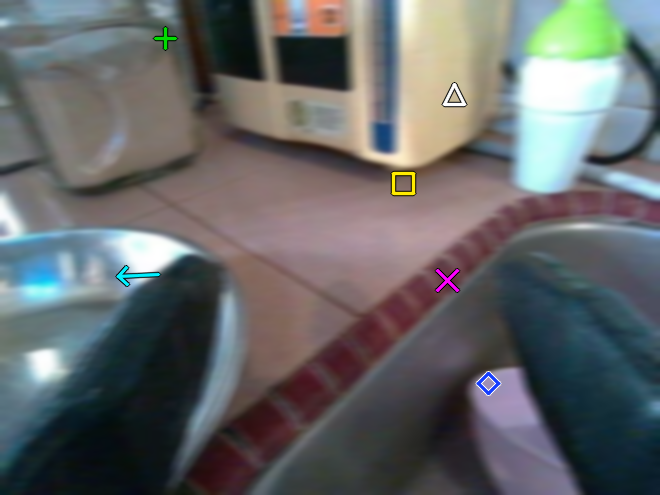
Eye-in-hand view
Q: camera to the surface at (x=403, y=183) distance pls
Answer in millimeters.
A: approx. 292 mm
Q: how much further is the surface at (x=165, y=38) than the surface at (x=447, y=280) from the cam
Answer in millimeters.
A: approx. 88 mm
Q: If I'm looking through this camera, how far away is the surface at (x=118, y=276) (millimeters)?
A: approx. 191 mm
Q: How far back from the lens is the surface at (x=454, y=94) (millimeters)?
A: approx. 261 mm
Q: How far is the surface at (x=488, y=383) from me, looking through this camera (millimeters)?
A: approx. 248 mm
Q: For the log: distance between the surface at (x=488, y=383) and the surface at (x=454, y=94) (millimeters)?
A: approx. 180 mm
